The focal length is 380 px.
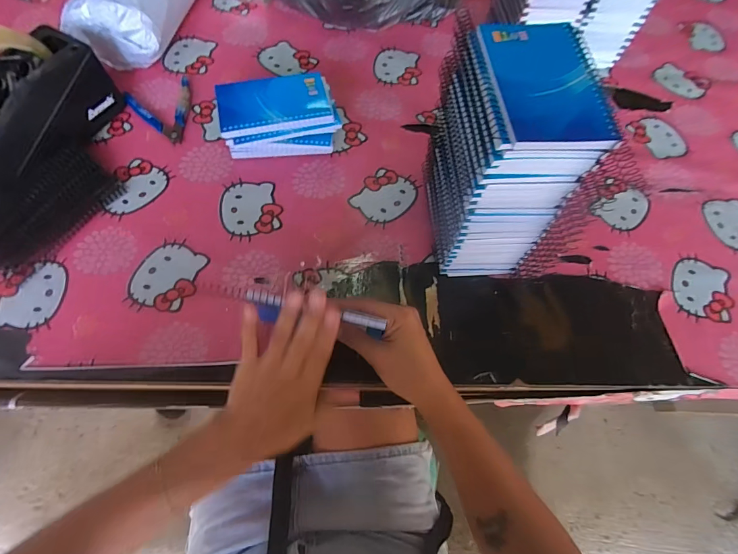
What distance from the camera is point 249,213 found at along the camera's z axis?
1.569 ft

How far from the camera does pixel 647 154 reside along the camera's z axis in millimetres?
563

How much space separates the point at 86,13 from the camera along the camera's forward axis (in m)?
0.50

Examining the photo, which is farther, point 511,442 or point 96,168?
point 511,442

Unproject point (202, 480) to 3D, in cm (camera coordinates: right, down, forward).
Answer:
(-14.3, 17.6, 33.1)

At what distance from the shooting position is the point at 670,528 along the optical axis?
3.903 ft

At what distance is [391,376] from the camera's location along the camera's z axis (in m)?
0.36

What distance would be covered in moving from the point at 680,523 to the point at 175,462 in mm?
1572

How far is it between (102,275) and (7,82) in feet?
0.79

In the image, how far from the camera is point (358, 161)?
522 mm

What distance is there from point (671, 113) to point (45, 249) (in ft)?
2.92

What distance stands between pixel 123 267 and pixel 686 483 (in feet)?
5.59

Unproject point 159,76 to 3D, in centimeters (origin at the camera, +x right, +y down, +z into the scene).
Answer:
(-31.3, -29.9, 57.3)

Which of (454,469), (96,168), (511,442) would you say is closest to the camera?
(454,469)

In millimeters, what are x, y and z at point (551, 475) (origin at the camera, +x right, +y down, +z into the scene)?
(571, 618, 1195)

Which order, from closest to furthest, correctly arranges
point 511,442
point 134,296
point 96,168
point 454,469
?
point 454,469, point 134,296, point 96,168, point 511,442

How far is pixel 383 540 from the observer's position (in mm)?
448

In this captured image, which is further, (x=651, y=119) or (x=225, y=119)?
(x=651, y=119)

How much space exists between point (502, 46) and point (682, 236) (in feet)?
1.26

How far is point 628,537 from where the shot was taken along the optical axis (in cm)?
116.2

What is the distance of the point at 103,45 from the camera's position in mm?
538

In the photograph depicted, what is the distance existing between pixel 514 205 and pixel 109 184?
47.8cm

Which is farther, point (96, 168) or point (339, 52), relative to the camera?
point (339, 52)
